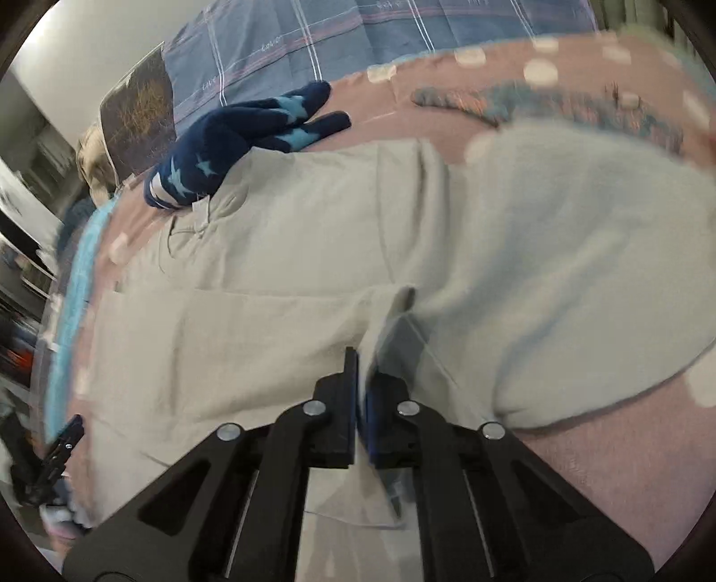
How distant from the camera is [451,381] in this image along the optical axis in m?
0.106

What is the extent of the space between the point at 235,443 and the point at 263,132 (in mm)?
278

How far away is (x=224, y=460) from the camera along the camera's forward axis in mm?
55

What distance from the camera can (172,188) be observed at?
0.965 ft

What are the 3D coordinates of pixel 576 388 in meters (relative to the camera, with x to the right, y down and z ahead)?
(0.093, 0.045, 0.083)

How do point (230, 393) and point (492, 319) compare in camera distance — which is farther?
point (230, 393)

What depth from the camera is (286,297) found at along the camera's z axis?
16.4 cm

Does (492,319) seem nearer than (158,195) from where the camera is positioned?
Yes

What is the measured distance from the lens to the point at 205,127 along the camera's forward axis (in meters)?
0.206

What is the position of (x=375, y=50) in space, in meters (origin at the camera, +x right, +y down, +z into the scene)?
(0.043, -0.587, 0.508)

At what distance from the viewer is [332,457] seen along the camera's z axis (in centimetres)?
6.6

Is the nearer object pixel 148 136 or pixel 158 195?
pixel 158 195

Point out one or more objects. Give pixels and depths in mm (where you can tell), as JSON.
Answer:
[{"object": "blue plaid pillow", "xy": [313, 35]}, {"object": "patterned small garment", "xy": [559, 107], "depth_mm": 143}]

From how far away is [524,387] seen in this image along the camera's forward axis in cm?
9.4

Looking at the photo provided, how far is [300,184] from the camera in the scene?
0.716 ft

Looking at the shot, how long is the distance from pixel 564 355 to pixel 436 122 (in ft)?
0.705

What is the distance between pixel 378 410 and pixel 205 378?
0.137 metres
